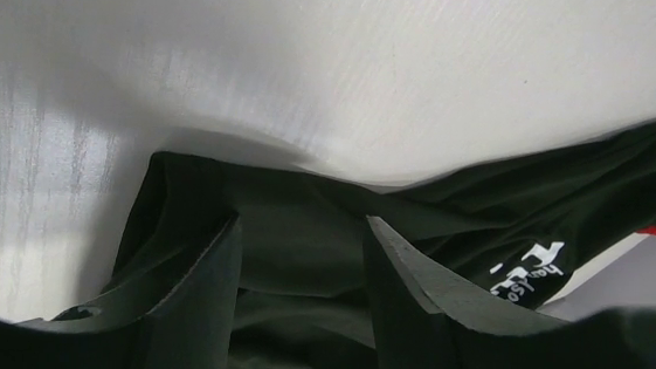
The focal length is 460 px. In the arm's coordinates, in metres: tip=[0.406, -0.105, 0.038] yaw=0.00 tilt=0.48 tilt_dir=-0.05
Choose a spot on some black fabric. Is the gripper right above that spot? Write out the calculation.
Black fabric: pixel (561, 205)
Where the gripper would land: (276, 204)
Gap right in the image: about 0.177 m
Gap up in the image: about -0.097 m
Image right, in the arm's axes = (cos(yaw), sin(yaw)) = (cos(0.00), sin(0.00)) = (1.000, 0.000)
Image up, in the arm's axes = (-sin(yaw), cos(yaw)) = (0.000, 1.000)
Move = gap right * image right + gap up * image up = 0.177 * (1.000, 0.000) + (-0.097) * (0.000, 1.000) = (0.177, -0.097) m
New position = tip + move = (0.406, -0.105) + (0.177, -0.097) = (0.583, -0.202) m
Distance to move = sqrt(0.177^2 + (-0.097)^2) = 0.202 m
Lined up (within 0.02 m)? 0.202 >= 0.02, so no
